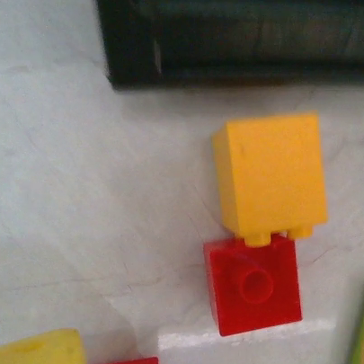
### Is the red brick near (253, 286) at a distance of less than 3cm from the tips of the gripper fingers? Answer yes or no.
No.

